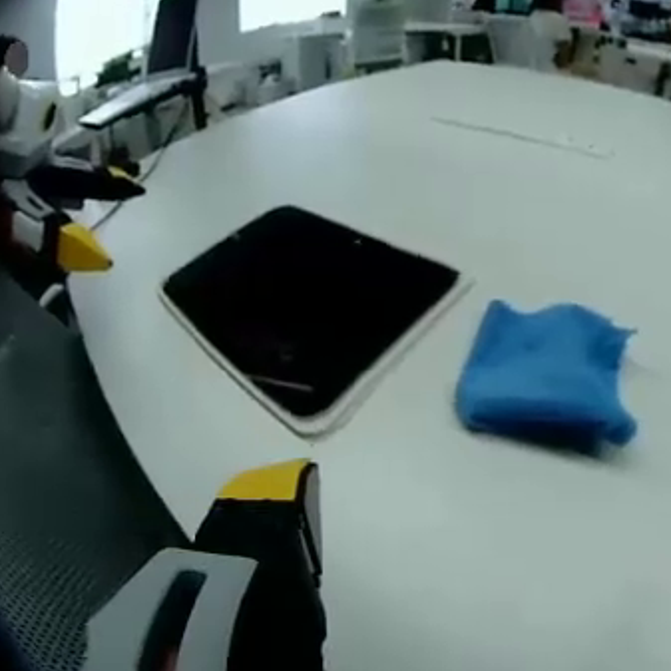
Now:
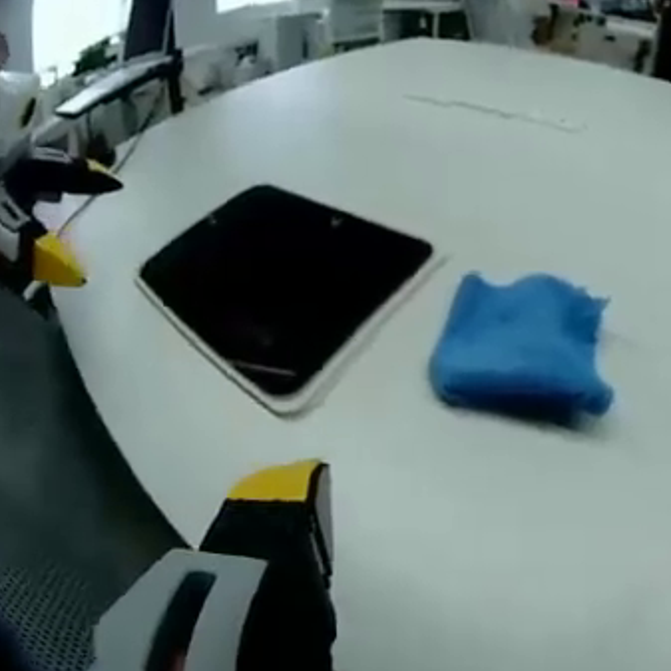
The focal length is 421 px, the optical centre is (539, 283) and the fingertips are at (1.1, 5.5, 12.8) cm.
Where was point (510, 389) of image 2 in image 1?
[535, 416]
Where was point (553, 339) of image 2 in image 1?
[578, 367]
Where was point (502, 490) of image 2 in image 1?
[523, 516]
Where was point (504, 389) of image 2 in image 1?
[529, 416]
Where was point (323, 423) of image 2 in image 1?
[345, 444]
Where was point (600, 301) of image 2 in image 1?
[625, 331]
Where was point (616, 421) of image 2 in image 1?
[637, 451]
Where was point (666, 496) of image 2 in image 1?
out of view
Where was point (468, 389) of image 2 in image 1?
[493, 416]
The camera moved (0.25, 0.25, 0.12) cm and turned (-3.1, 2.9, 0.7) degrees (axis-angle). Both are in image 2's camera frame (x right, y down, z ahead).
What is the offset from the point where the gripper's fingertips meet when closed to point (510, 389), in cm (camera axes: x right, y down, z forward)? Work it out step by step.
Match in image 1: (535, 416)
Lens distortion: small
Corrected for the turn = (535, 416) rotated by (3.1, -2.9, -0.7) degrees = (515, 392)
Parallax in x = 515 − 510 = 5 px, too small to triangulate
Estimated depth ≈ 19.4 cm
Right of the camera = (x − centre x) × depth ÷ focal length = (510 − 539) × 19.4 ÷ 421 = -1.3 cm
Down from the camera = (y − centre y) × depth ÷ focal length = (389 − 283) × 19.4 ÷ 421 = 4.9 cm
From the fingertips = (right, down, depth) − fingertips = (-1.3, 4.9, 19.4) − (1.1, 5.5, 12.8) = (-2.4, -0.6, 6.6) cm
Would closing now pinch that exact spot? no
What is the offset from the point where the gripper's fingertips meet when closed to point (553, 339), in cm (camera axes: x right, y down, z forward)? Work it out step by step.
Match in image 1: (578, 367)
Lens distortion: small
Corrected for the turn = (578, 367) rotated by (3.1, -2.9, -0.7) degrees = (557, 343)
Parallax in x = 557 − 553 = 4 px, too small to triangulate
Estimated depth ≈ 21.4 cm
Right of the camera = (x − centre x) × depth ÷ focal length = (553 − 539) × 21.4 ÷ 421 = 0.7 cm
Down from the camera = (y − centre y) × depth ÷ focal length = (339 − 283) × 21.4 ÷ 421 = 2.8 cm
From the fingertips = (right, down, depth) − fingertips = (0.7, 2.8, 21.4) − (1.1, 5.5, 12.8) = (-0.4, -2.7, 8.6) cm
Would closing now pinch that exact spot? no
